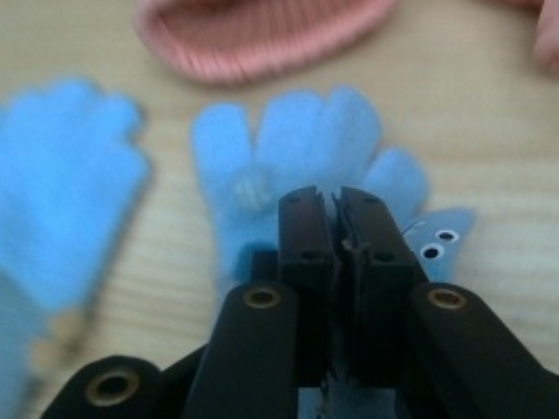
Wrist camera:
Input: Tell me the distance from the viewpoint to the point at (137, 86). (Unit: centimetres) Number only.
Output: 18.6
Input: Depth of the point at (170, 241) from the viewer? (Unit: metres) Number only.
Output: 0.149
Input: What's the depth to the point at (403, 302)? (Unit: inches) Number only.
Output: 2.9
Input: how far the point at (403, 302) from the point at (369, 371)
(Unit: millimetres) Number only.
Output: 13
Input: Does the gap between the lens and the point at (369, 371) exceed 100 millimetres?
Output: No
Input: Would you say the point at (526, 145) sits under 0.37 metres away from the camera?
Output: Yes
